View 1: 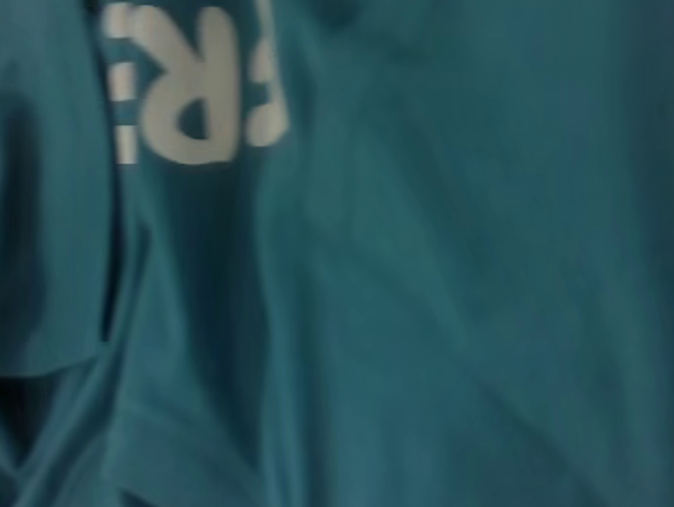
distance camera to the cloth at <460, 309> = 9.9in.
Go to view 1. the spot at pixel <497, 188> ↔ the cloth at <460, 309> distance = 1.2in.
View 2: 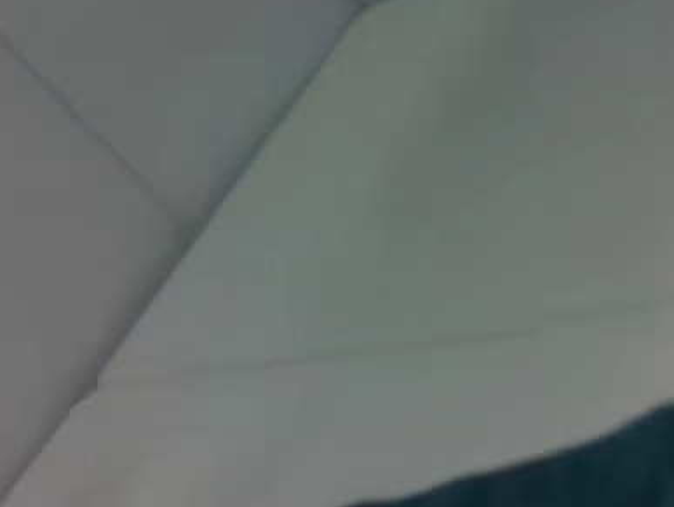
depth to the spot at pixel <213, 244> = 40.4in.
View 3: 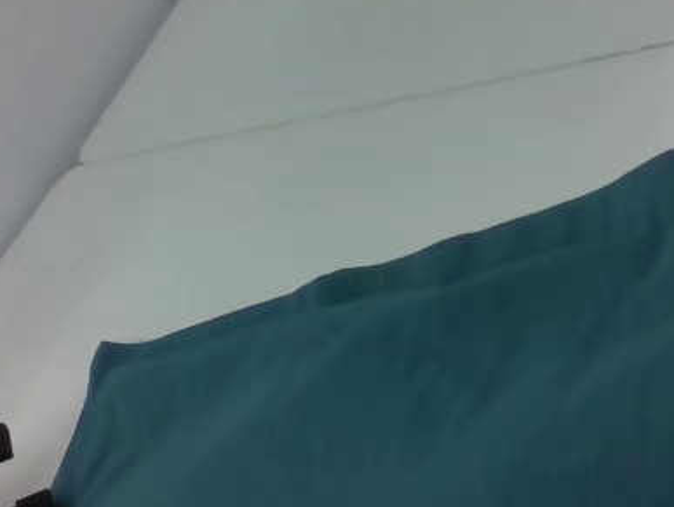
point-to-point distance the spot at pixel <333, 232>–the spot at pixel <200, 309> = 3.9in.
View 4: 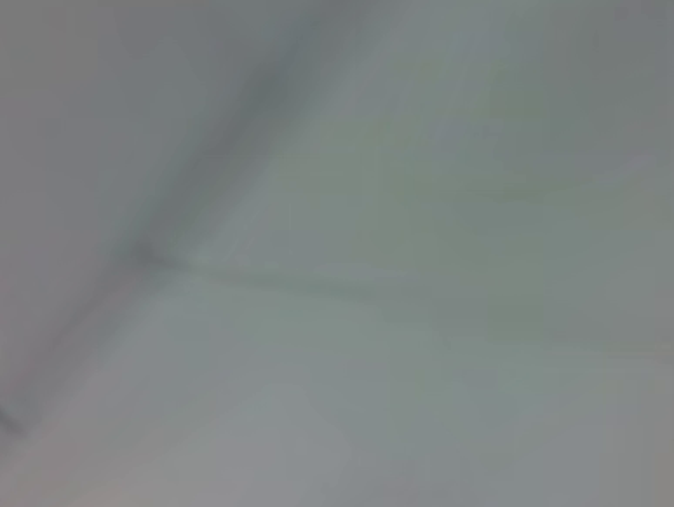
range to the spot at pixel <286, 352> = 25.4in.
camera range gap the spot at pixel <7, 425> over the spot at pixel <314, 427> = 7.8in.
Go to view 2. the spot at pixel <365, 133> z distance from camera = 38.0in.
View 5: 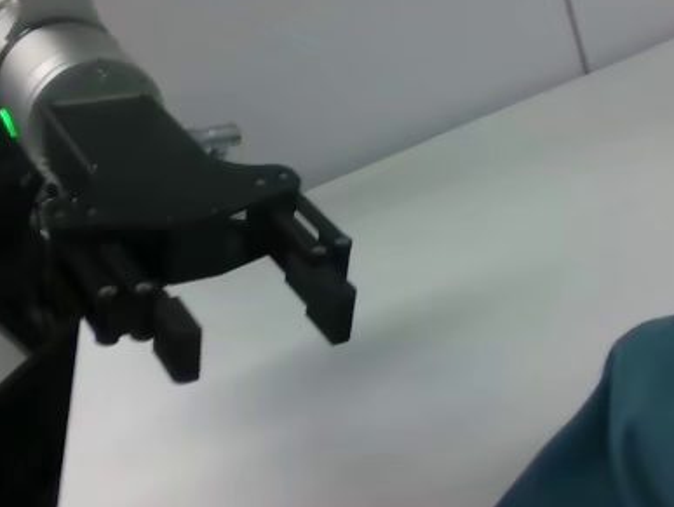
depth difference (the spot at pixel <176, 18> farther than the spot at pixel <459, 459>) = 12.7in.
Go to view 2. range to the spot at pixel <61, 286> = 39.2in.
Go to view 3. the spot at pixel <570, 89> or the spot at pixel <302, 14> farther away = The spot at pixel <302, 14>.
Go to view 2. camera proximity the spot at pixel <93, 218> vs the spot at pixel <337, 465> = The spot at pixel <337, 465>.
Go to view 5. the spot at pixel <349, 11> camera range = 30.3in.
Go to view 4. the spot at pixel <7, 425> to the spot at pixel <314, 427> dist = 11.9in.
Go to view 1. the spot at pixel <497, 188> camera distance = 9.6in.
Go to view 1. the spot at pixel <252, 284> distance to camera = 12.6in.
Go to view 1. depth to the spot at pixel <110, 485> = 14.5in.
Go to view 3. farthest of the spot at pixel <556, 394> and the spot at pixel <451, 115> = The spot at pixel <451, 115>.
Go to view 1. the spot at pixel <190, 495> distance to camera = 13.1in.
